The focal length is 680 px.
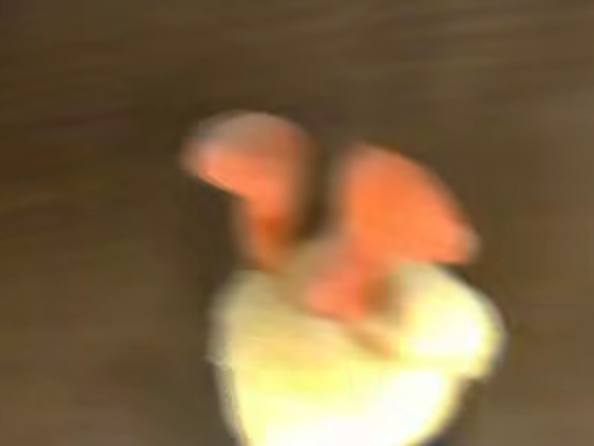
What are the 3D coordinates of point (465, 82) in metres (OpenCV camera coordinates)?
(0.057, -0.048, 0.226)

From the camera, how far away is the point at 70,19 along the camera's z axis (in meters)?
0.289

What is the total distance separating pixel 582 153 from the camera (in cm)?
21.0

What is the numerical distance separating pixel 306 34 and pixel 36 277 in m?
0.141

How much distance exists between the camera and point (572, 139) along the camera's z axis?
0.211 m

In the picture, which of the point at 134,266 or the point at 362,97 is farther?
the point at 134,266

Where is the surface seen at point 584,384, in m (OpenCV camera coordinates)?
(0.091, 0.051, 0.203)

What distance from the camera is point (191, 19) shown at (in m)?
0.268

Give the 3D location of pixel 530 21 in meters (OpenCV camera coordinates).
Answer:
(0.078, -0.067, 0.220)

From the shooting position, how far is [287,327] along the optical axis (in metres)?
0.172

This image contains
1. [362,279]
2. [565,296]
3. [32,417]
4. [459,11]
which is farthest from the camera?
[32,417]

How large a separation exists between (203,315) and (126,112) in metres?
0.085

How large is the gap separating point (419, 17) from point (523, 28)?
0.119 feet

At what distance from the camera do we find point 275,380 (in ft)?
0.570

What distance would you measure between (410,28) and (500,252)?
0.275 ft

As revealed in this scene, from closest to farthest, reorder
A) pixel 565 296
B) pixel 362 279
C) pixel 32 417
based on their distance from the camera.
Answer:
pixel 362 279 → pixel 565 296 → pixel 32 417

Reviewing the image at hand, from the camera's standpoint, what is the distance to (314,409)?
0.558 ft

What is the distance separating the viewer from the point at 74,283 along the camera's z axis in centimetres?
27.7

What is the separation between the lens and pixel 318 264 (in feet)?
0.559

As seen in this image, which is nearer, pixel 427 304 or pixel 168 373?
pixel 427 304

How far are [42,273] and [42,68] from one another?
0.082 meters

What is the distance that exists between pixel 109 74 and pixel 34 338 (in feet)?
0.350

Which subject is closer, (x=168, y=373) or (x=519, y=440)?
(x=519, y=440)
